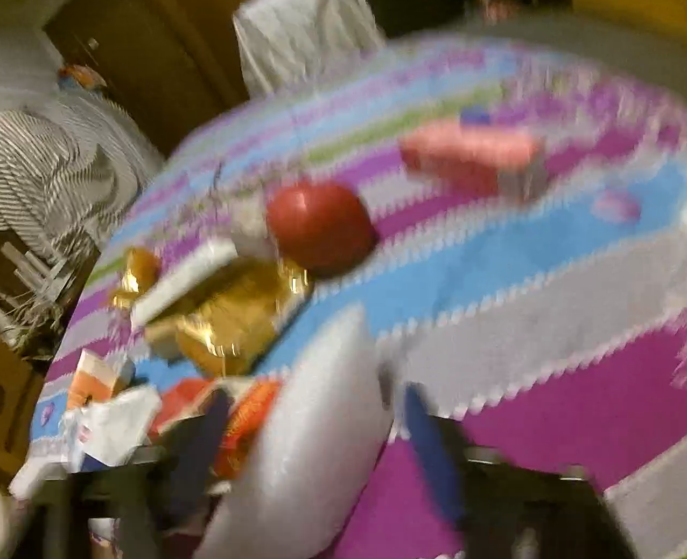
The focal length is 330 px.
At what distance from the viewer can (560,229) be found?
17.5cm

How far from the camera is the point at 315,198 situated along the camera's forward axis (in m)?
0.211

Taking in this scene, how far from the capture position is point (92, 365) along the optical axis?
207 mm

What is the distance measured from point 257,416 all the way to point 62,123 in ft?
5.989

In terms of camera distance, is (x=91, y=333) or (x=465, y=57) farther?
(x=465, y=57)

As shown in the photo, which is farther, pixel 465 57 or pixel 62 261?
pixel 62 261

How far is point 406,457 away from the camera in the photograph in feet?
0.398

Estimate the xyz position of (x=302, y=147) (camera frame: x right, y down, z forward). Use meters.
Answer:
(-0.054, -0.182, 0.429)

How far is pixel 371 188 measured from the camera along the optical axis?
11.33 inches

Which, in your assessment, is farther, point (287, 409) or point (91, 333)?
point (91, 333)

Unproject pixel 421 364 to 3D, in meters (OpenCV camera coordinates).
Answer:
(0.038, 0.040, 0.152)

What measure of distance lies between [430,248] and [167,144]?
8.206 ft

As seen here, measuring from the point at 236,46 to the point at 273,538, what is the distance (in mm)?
2005

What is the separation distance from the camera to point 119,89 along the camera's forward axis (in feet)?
5.592

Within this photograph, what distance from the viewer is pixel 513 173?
0.655ft

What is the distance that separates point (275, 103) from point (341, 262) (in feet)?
2.399

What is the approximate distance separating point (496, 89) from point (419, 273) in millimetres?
339

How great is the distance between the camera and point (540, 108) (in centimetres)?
28.6

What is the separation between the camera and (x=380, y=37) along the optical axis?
1.128 meters

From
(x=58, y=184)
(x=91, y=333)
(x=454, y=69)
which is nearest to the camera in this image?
(x=91, y=333)

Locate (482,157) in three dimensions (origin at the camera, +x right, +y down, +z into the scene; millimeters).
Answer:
(99, -86, 207)

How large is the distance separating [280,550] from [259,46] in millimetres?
1522

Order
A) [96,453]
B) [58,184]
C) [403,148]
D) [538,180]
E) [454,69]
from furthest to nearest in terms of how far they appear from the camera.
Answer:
[58,184] > [454,69] > [403,148] > [538,180] > [96,453]
